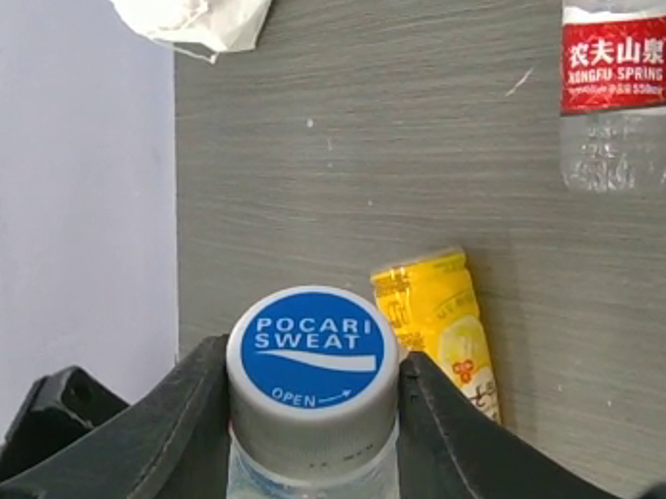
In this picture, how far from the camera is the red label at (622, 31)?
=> 388 millimeters
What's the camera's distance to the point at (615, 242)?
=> 460 millimeters
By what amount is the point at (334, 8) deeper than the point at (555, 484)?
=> 541 millimeters
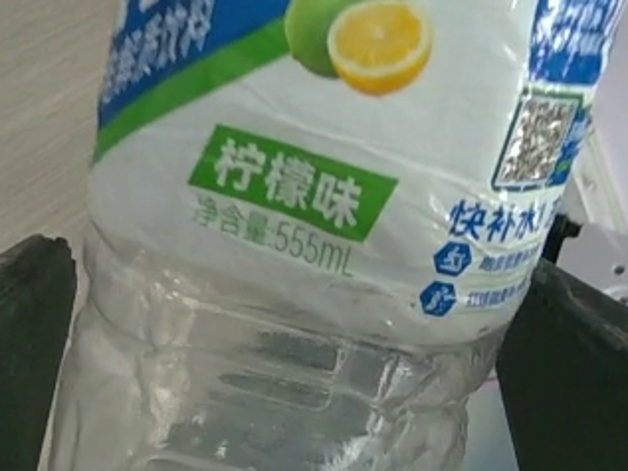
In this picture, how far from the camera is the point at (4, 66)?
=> 391 millimeters
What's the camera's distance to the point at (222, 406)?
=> 117 millimeters
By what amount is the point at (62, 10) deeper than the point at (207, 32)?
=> 318 millimeters
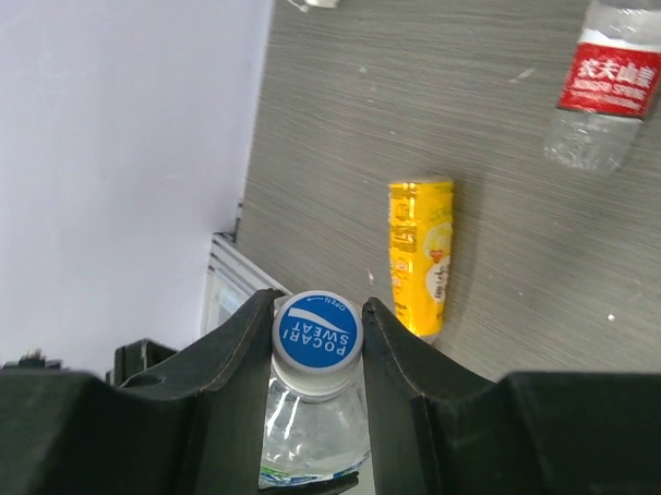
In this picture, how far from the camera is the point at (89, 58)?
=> 592 millimeters
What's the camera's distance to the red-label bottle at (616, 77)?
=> 311 millimeters
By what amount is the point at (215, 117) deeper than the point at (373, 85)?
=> 214 millimeters
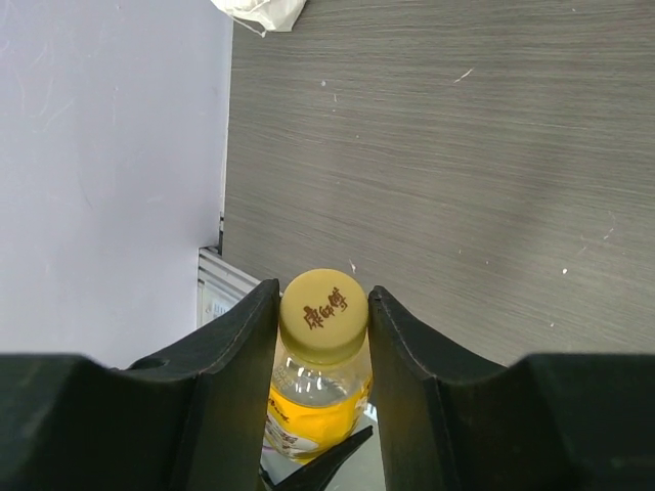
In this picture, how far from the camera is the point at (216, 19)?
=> 725 millimeters
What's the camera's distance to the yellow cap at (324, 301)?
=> 131 millimeters
